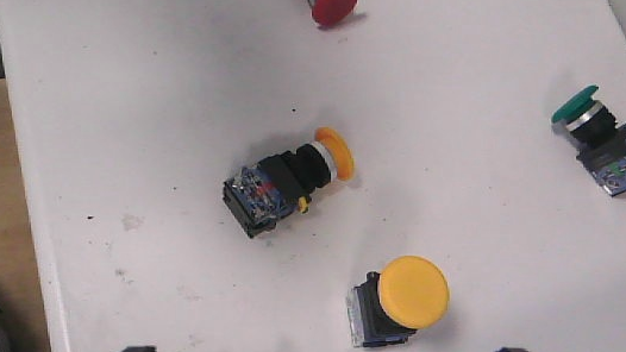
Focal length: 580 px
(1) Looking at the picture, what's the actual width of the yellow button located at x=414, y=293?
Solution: Best guess: 3.7 cm.
